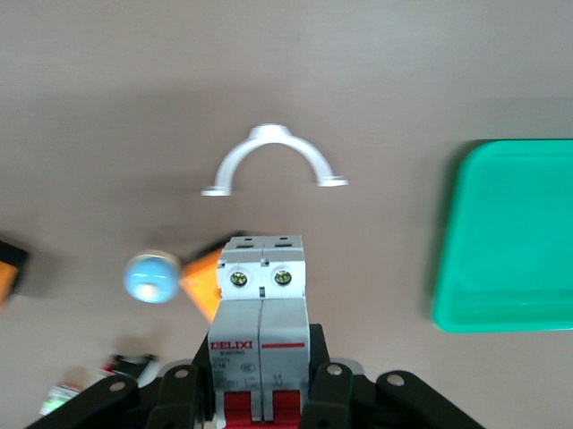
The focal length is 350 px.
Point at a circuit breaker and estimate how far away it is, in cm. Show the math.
Location: (262, 317)
Edge pixels: (209, 332), (309, 332)
Apparent size = 309 − 209 = 100 px
Actual size ≈ 3.6 cm
Distance = focal length × actual size / apparent size = 350 × 3.6 / 100 = 12.6 cm
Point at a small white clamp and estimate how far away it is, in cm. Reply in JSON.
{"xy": [271, 134], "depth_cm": 36.4}
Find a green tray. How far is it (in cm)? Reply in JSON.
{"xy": [506, 242], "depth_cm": 44.8}
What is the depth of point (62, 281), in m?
0.439
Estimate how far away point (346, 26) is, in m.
0.341
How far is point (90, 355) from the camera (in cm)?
48.9
